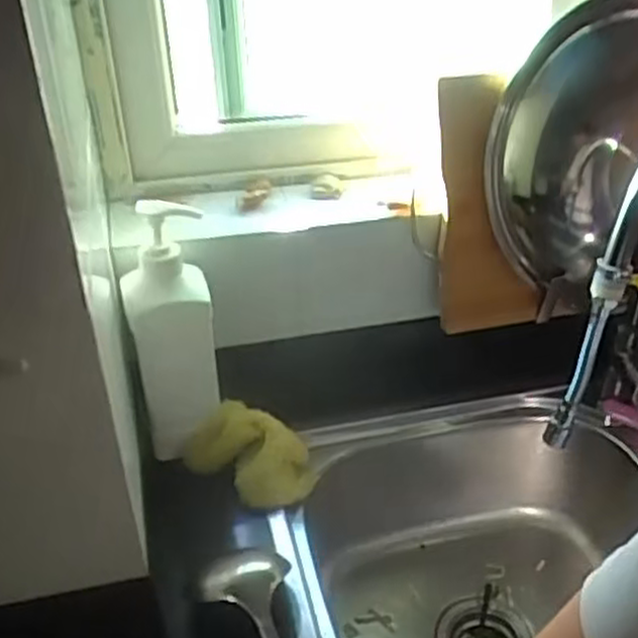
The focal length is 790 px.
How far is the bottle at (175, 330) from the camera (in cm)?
79.3
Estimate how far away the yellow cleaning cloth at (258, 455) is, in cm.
82.6
